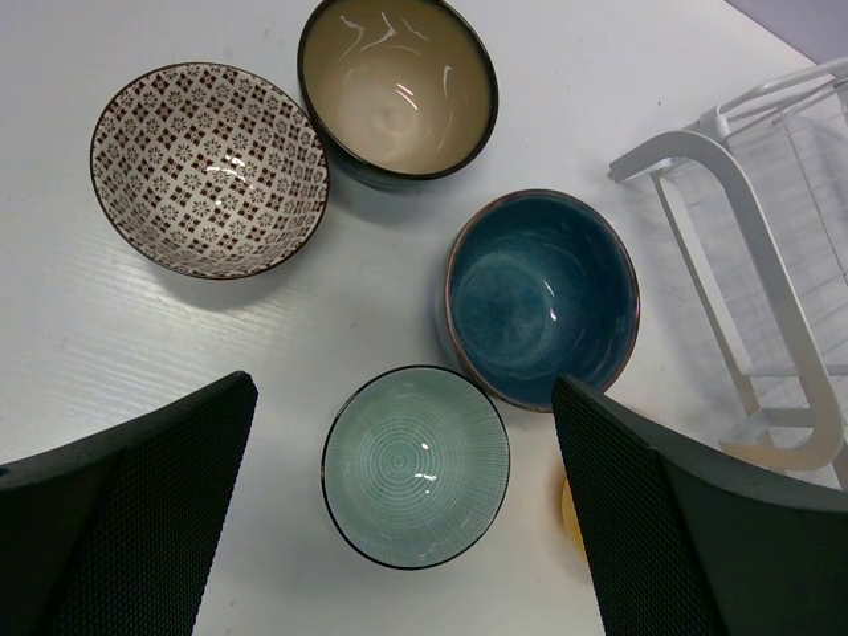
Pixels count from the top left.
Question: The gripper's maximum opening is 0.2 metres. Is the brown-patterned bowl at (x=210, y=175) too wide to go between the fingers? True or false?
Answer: False

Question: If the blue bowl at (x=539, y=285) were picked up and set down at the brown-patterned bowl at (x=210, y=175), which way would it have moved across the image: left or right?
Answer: Left

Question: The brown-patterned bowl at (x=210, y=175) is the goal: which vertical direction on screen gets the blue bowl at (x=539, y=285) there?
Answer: Up

